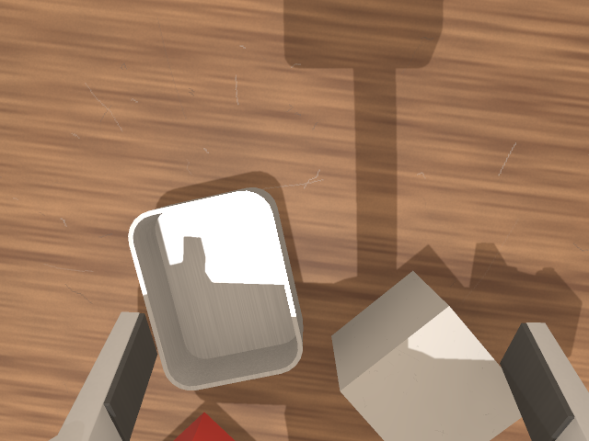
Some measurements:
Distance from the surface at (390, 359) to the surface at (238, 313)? 68mm.
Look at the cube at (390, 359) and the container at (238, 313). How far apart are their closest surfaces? 13mm.
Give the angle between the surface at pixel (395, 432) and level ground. 0°.
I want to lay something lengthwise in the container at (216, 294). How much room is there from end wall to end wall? 65mm.
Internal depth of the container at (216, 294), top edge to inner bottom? 22mm.
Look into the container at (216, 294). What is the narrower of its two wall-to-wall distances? 49mm.
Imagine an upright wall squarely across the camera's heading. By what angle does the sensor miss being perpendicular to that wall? 8°.
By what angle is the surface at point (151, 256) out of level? 90°.
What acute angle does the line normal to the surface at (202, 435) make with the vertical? 90°.
